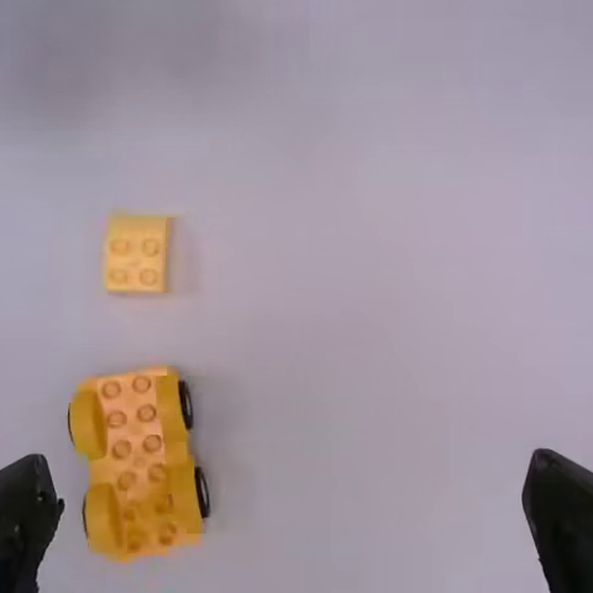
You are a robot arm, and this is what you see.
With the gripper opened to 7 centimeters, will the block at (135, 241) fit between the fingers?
yes

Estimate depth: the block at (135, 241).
26.3 centimeters

